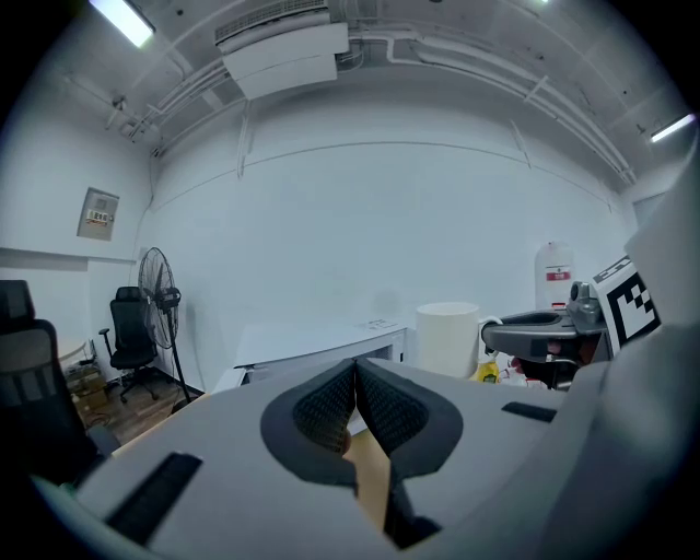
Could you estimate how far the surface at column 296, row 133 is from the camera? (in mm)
1058
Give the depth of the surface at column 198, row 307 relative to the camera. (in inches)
43
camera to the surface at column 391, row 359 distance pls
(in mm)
351
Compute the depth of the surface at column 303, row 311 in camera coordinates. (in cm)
102
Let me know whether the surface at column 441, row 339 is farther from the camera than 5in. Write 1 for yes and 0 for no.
1
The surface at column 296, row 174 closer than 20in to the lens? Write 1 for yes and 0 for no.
0
